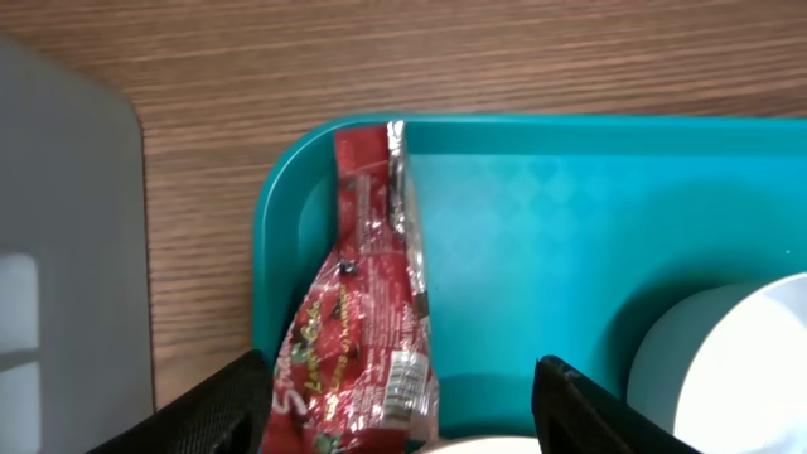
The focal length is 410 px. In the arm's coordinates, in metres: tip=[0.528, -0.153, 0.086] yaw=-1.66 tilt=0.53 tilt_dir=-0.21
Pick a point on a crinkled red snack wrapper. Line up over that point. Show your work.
Crinkled red snack wrapper: at (359, 329)
Going straight down, the gripper lands at: (390, 325)
Error right in the image ≈ -0.012 m
Error up in the image ≈ -0.002 m
Image right, in the arm's axes = (cos(yaw), sin(yaw)) = (cos(-1.66), sin(-1.66)) = (-0.089, -0.996)
Image up, in the arm's axes = (-sin(yaw), cos(yaw)) = (0.996, -0.089)
Move = error right × image right + error up × image up = -0.012 × (-0.089, -0.996) + (-0.002) × (0.996, -0.089) = (-0.001, 0.012) m
Target = tip + move = (0.528, -0.153) + (-0.001, 0.012) = (0.527, -0.141) m
Length of the move = √((-0.001)² + 0.012²) = 0.012 m
Lined up to begin with (within 0.02 m)? 0.012 < 0.02, so yes
